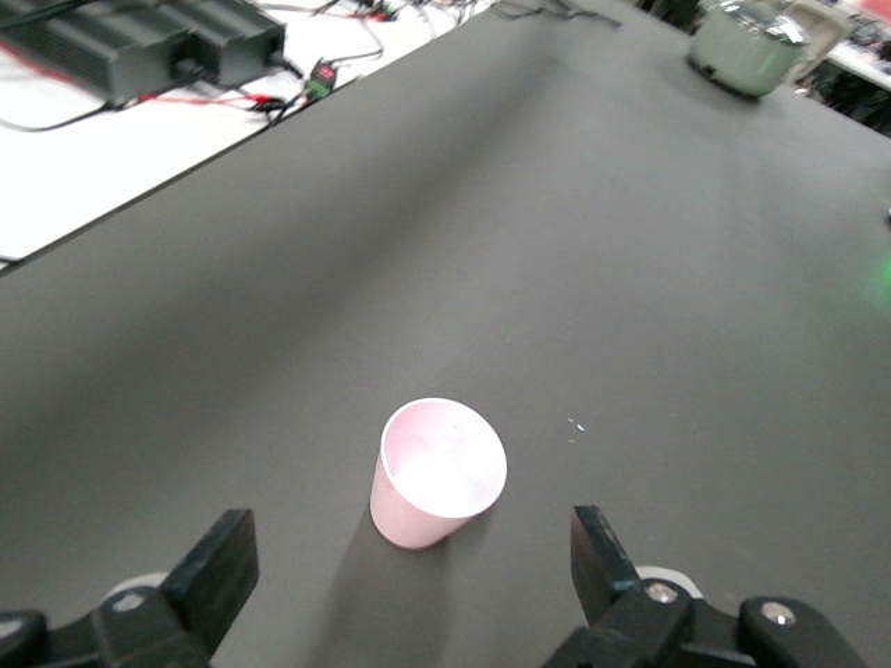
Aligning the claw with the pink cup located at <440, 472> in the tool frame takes 0.4 cm right and 4.7 cm down.
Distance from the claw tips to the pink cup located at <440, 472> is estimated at 20.9 cm.
